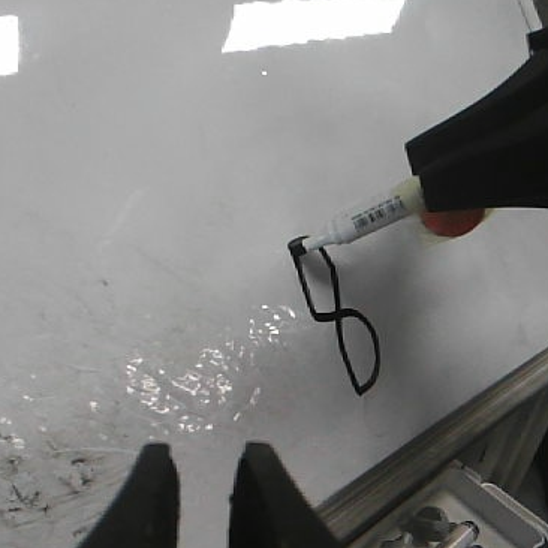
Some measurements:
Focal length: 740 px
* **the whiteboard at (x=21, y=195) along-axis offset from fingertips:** 17.2 centimeters
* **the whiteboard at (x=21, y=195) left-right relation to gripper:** Left
